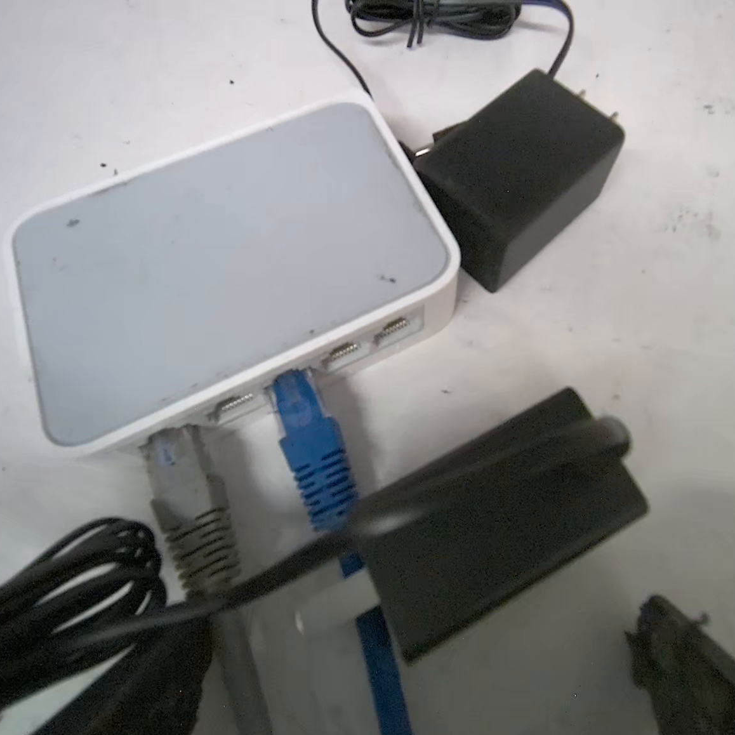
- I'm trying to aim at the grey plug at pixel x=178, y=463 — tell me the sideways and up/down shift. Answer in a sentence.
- It needs 2.2 inches to the left and 1.1 inches up.
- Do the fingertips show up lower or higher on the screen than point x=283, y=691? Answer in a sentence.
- In the image, the fingertips appear higher than point x=283, y=691.
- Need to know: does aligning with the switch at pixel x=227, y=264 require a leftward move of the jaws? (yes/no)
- Yes.
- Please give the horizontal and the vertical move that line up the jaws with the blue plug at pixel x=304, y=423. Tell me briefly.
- 1.1 inches to the left and 1.3 inches up.
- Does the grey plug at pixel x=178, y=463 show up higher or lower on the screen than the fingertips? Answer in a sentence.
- The grey plug at pixel x=178, y=463 is higher in the image.
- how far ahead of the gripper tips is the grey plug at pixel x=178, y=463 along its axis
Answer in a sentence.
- The grey plug at pixel x=178, y=463 is 0.7 inches ahead.
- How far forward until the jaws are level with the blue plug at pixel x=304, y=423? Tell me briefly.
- Approximately 0.9 inches.
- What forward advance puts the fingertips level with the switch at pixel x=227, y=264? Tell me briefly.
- 1.8 inches more.
